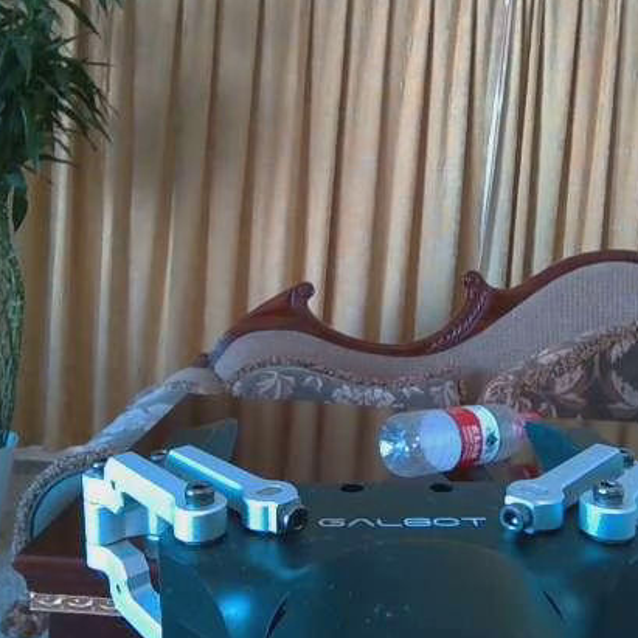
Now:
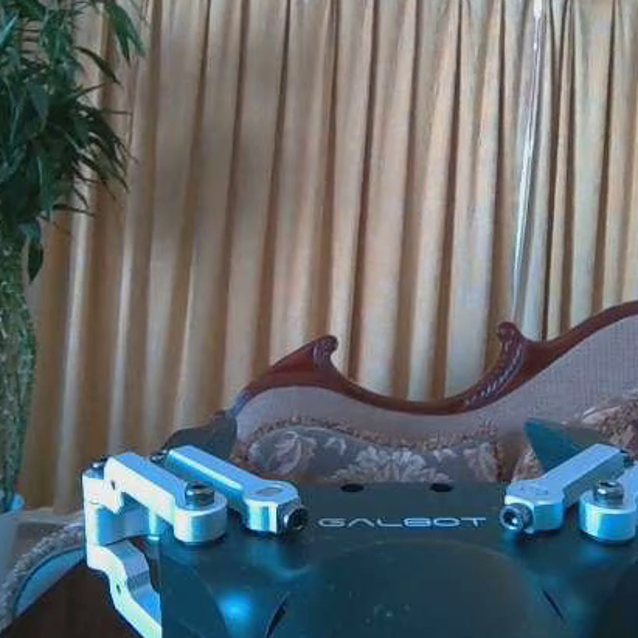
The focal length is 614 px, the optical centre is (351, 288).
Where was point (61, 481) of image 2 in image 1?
[50, 420]
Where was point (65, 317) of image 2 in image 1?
[48, 264]
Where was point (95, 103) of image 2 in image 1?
[73, 53]
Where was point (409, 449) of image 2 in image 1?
[380, 387]
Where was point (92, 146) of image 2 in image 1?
[72, 96]
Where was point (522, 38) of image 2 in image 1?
out of view
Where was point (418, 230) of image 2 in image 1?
[390, 182]
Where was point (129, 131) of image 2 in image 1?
[108, 81]
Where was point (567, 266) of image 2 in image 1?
[531, 218]
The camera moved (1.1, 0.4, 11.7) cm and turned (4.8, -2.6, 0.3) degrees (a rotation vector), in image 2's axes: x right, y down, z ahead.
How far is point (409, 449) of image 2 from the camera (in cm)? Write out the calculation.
Match in image 1: (380, 387)
Lens distortion: small
With the camera's turn undone = (380, 387) rotated by (-4.8, 2.6, -0.3) degrees = (409, 441)
Shift in y = 441 − 449 = -8 px, too small to triangulate
Estimated depth ≈ 166.6 cm
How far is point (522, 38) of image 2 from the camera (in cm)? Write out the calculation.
Match in image 1: out of view, so can't triangulate
Estimated depth ≈ 241.5 cm
